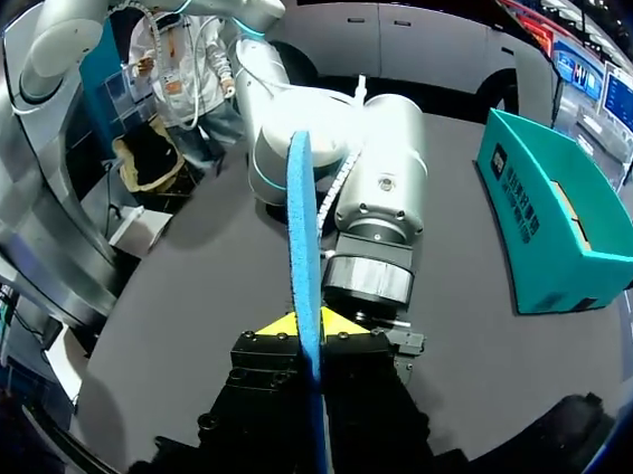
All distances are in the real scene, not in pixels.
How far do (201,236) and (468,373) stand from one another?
44.4 centimetres

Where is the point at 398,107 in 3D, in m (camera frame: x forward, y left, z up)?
(0.253, -0.104, 0.160)

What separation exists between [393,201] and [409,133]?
0.325 ft

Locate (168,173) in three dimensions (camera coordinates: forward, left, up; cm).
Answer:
(148.1, 110.9, 46.0)

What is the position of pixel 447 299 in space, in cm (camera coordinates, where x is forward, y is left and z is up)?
(26.7, -17.0, -8.2)

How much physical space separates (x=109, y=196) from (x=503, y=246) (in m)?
1.307

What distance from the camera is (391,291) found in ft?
0.473

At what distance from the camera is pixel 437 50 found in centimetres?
146.8

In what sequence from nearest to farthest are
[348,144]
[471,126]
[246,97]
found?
[348,144] < [246,97] < [471,126]

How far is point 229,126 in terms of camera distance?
1.094 meters

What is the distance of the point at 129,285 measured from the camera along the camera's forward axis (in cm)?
31.8

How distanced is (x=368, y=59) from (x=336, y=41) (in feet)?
1.191

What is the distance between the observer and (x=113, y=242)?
70.8cm

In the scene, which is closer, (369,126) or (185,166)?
(369,126)

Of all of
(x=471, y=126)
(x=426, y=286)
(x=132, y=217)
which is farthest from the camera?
(x=132, y=217)

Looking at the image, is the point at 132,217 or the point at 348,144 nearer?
the point at 348,144

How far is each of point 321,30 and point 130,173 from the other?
213.7cm

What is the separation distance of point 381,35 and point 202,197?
2232mm

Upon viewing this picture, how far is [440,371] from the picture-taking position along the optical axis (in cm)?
21.1

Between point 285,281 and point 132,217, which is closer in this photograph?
point 285,281

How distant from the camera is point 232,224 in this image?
390 millimetres

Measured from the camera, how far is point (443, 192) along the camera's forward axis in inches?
15.40

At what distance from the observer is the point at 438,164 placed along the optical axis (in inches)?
17.62
